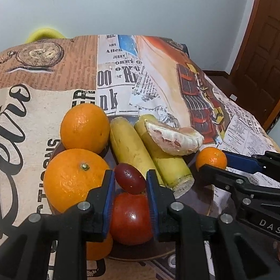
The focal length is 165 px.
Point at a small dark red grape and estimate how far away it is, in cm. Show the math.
Position in the image: (129, 178)
Edge pixels: (120, 187), (138, 170)
Span in pixels = sqrt((138 - 120)**2 + (187 - 170)**2) = 25 px
Actual span ~ 1.9 cm
Distance = focal length * actual span / span in pixels = 165 * 1.9 / 25 = 12.5 cm
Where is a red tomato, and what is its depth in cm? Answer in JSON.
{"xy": [129, 218], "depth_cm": 11.6}
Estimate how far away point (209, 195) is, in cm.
16.5
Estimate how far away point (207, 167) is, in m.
0.150
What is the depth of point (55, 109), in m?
0.255
